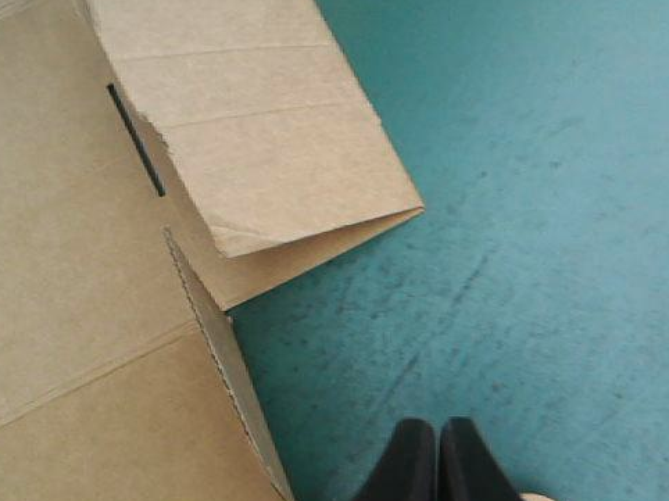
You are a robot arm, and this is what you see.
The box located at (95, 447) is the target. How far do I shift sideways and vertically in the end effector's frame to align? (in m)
0.144 m left, 0.097 m down.

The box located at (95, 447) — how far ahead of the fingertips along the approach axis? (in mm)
152 mm.

